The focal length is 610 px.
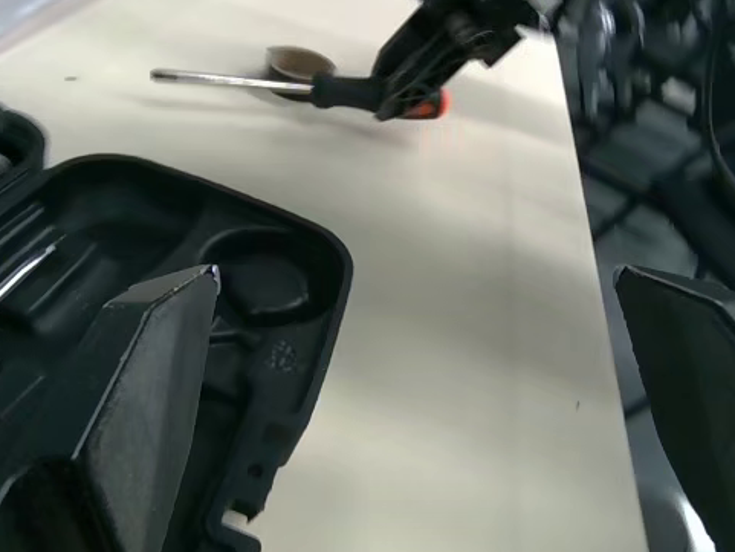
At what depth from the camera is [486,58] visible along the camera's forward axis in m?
0.333

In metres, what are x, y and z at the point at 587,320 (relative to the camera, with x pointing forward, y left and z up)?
(0.301, -0.110, -0.022)

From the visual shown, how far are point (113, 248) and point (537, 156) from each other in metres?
0.291

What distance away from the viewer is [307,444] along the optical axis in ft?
0.698

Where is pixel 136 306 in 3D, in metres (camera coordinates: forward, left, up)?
(0.077, 0.030, -0.004)

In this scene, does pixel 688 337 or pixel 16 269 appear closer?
pixel 688 337

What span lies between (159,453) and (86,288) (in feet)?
0.543

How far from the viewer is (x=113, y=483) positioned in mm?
64

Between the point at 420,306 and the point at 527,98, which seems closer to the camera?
the point at 420,306

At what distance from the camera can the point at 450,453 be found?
0.737 ft

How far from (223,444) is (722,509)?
154mm

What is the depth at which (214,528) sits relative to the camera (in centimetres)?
16.8

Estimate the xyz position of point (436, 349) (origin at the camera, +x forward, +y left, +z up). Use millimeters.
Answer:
(262, -30, -32)

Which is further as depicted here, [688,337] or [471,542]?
[471,542]

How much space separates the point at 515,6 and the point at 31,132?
0.237 m

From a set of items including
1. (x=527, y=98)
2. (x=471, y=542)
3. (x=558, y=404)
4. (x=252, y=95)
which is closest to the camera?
(x=471, y=542)

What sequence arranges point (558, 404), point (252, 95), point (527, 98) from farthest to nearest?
point (527, 98), point (252, 95), point (558, 404)

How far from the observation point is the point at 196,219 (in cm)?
26.4

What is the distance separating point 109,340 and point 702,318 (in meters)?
0.075

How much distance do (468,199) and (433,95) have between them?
0.245 ft

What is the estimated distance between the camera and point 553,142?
439 millimetres

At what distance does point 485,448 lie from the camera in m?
0.230

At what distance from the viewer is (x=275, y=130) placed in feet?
1.176
